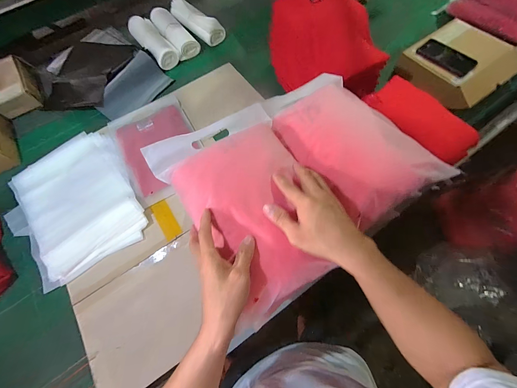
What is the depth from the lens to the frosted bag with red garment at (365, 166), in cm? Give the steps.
Opposite edges: (273, 119), (458, 173)
Physical size across the view ≈ 35.7 cm
Apparent size = √((458 - 273)² + (173 - 119)²) = 193 px
Focal length ≈ 240 px
Distance = focal length · physical size / apparent size = 240 · 35.7 / 193 = 44.4 cm
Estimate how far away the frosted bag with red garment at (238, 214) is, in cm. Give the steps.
Opposite edges: (175, 136), (260, 328)
Physical size across the view ≈ 34.0 cm
Apparent size = √((260 - 175)² + (328 - 136)²) = 210 px
Distance = focal length · physical size / apparent size = 240 · 34.0 / 210 = 38.9 cm
